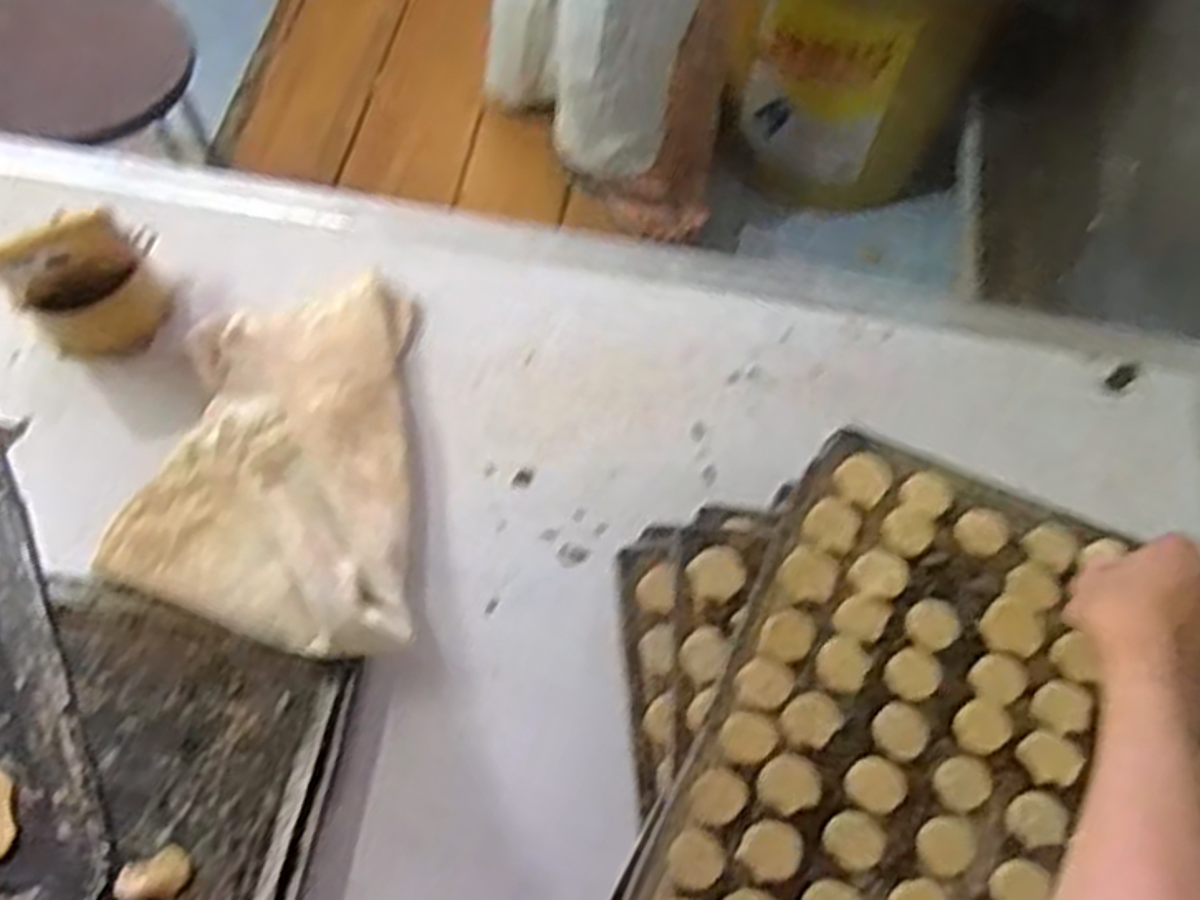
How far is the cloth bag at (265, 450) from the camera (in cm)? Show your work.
Edge pixels: (360, 276), (360, 657)
True size ≈ 25.7 cm
Size in pixels = 657 - 276 = 381 px
Focal length ≈ 1120 px
Distance = focal length * true size / size in pixels = 1120 * 25.7 / 381 = 75.5 cm
